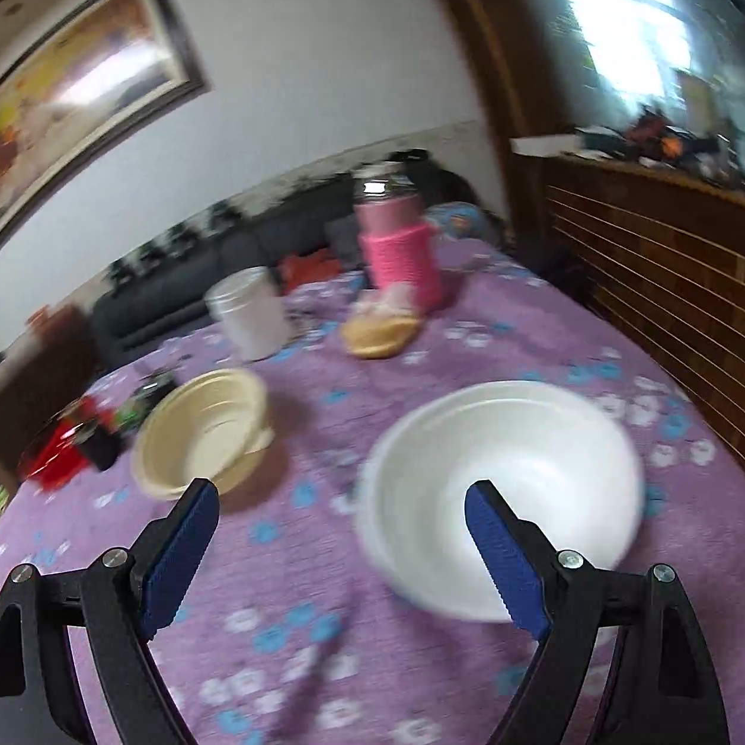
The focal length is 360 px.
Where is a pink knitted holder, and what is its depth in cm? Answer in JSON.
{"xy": [397, 256], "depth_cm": 38.5}
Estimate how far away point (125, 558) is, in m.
0.067
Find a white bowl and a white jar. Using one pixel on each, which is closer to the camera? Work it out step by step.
White bowl: pixel (565, 465), depth ~ 19.0 cm
White jar: pixel (246, 301), depth ~ 44.0 cm
Depths: 19.0 < 44.0
Closer: white bowl
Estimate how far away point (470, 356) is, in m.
0.322
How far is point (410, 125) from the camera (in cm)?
132.9
